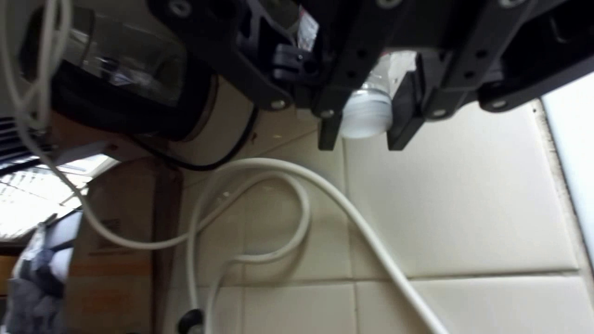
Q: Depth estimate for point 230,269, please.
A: Point 230,269 sits about 32cm away.
